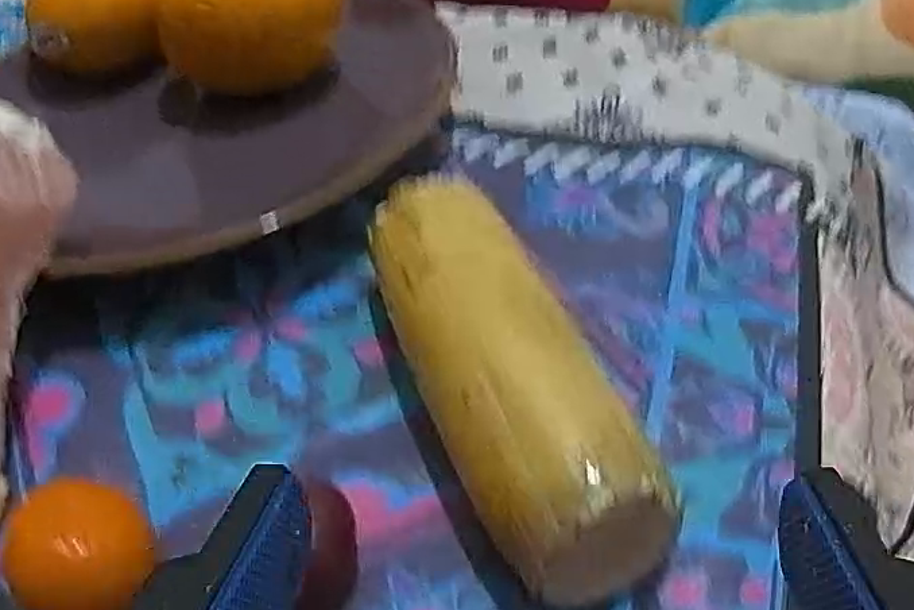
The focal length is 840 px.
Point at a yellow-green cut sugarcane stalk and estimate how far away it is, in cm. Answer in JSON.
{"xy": [566, 482], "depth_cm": 14.5}
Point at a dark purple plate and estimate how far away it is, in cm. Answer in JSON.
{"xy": [177, 172], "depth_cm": 25.0}
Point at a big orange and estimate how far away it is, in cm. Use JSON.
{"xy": [252, 7], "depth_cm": 25.3}
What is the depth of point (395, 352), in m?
0.207
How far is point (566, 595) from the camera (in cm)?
15.2
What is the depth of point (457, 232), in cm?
19.6
